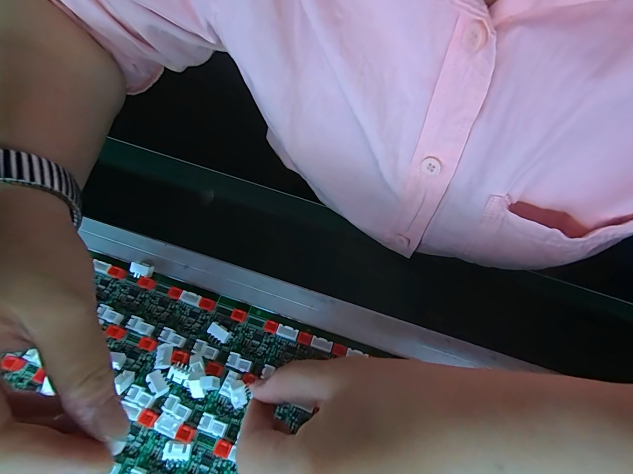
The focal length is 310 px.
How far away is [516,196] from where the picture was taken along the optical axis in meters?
0.177

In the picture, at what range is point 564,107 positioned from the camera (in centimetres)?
13.0

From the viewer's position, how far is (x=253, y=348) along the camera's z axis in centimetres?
19.0

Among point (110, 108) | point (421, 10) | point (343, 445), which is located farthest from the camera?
point (110, 108)

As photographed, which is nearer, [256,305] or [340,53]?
[340,53]

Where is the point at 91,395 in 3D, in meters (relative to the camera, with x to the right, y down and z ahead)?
(-0.089, 0.063, 0.121)

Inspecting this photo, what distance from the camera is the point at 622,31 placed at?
115 mm

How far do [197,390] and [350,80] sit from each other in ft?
0.636

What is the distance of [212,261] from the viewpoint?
0.697 feet

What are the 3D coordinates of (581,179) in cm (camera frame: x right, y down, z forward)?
(14.0, -3.0, 16.2)

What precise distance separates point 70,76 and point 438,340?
0.951 feet

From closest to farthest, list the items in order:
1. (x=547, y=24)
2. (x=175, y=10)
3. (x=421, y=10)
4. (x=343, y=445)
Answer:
(x=343, y=445), (x=547, y=24), (x=421, y=10), (x=175, y=10)

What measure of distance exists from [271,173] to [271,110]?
52.7cm

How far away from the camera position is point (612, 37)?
117mm

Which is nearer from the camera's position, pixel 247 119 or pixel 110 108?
pixel 110 108

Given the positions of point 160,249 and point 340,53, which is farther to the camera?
point 160,249

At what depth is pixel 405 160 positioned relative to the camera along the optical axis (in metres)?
0.199

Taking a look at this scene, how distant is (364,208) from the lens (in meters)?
0.245

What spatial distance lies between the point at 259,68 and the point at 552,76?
15.0 cm

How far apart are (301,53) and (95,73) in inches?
5.99

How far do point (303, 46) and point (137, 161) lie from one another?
0.161 meters

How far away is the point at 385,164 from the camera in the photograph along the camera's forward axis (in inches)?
8.04

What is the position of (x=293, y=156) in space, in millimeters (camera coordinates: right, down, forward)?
(-18, -62, 235)
